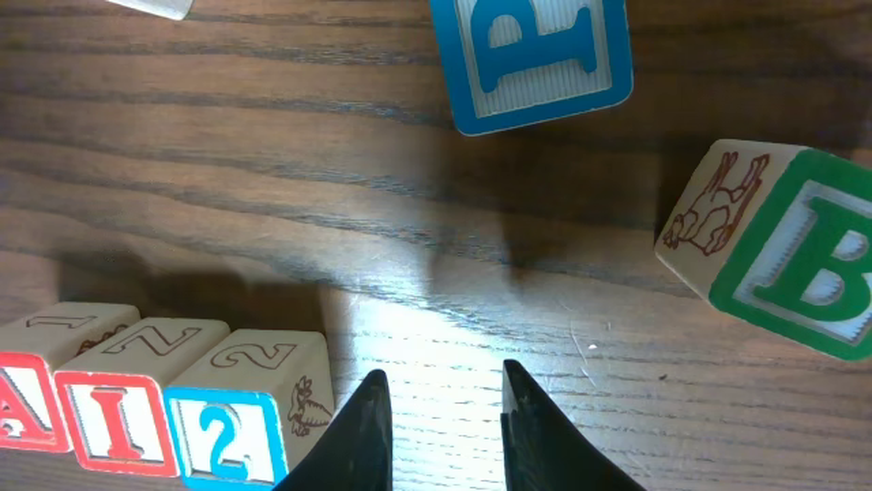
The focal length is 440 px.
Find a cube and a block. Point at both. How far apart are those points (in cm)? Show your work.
Cube: at (765, 239), depth: about 7.5 cm
Block: at (49, 336), depth: about 11.5 cm
Difference across the image: about 15.9 cm
Depth difference = 11.5 - 7.5 = 4.0 cm
Total distance = sqrt(difference across the image^2 + depth difference^2) = sqrt(15.9^2 + 4.0^2) = 16.4 cm
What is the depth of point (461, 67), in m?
0.074
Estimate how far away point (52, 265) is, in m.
0.136
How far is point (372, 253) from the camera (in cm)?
11.9
